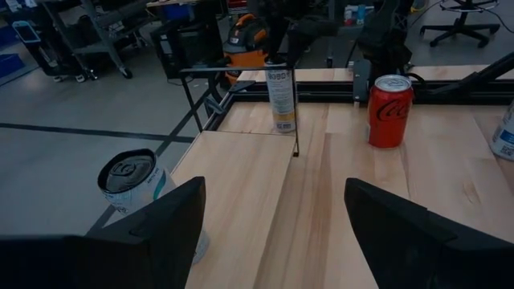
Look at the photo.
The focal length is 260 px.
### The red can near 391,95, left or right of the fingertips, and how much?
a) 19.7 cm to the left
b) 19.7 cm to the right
b)

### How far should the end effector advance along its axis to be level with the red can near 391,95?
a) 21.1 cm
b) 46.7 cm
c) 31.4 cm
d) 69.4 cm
c)

